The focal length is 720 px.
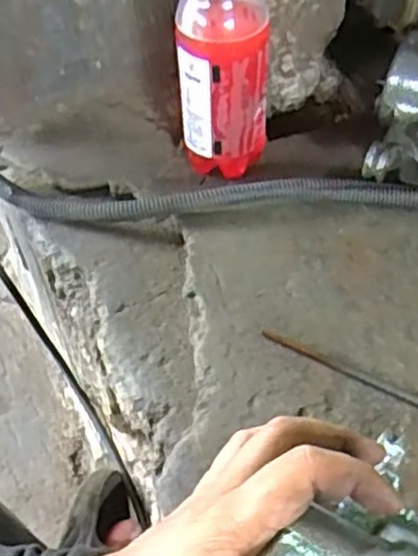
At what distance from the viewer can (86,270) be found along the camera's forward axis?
476 mm

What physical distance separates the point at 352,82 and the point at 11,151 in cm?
28.0

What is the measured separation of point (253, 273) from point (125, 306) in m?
0.083

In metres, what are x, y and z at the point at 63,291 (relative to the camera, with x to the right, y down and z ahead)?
(-0.100, 0.010, 0.495)

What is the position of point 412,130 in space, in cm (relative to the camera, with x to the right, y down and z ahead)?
(13.2, -9.5, 48.7)

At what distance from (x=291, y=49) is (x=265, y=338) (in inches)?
10.10

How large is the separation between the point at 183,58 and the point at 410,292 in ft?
0.653

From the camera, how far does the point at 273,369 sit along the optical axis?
0.399 metres

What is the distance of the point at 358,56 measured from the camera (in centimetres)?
71.1

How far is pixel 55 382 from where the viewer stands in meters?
0.672

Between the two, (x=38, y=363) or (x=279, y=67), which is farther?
(x=38, y=363)

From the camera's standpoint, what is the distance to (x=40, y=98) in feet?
1.844

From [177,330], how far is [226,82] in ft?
0.501

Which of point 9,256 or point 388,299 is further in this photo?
point 9,256

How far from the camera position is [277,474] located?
0.254 m

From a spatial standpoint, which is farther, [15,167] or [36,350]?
[36,350]

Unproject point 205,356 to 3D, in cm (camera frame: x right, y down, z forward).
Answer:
(-0.2, 4.6, 41.0)

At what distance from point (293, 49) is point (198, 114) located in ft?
0.432

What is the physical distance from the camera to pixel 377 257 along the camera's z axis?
1.519 ft

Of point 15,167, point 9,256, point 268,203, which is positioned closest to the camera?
point 268,203

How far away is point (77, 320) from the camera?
48.4 cm

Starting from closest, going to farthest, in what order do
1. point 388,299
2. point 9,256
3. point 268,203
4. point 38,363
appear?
point 388,299 < point 268,203 < point 38,363 < point 9,256

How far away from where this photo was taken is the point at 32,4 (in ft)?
1.721
